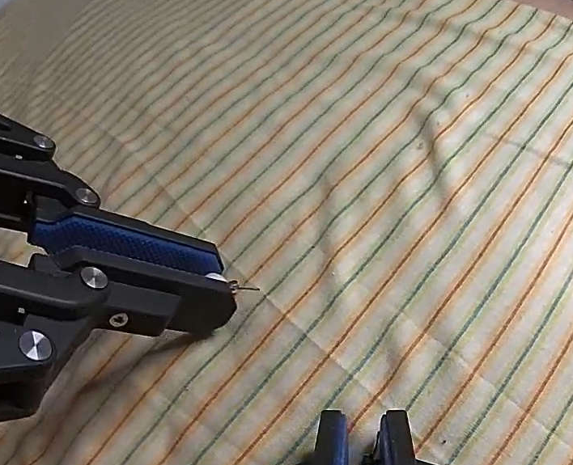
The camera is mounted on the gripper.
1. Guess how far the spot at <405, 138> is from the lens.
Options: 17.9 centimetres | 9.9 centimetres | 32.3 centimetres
17.9 centimetres
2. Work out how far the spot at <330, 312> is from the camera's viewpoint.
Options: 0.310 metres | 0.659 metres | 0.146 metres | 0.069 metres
0.146 metres
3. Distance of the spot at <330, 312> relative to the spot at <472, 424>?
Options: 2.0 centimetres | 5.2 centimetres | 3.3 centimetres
5.2 centimetres
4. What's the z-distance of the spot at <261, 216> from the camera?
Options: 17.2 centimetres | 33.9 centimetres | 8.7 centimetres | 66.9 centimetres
17.2 centimetres
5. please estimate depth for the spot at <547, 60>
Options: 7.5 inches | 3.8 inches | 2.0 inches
7.5 inches
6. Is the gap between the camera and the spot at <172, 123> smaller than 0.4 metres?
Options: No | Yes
Yes
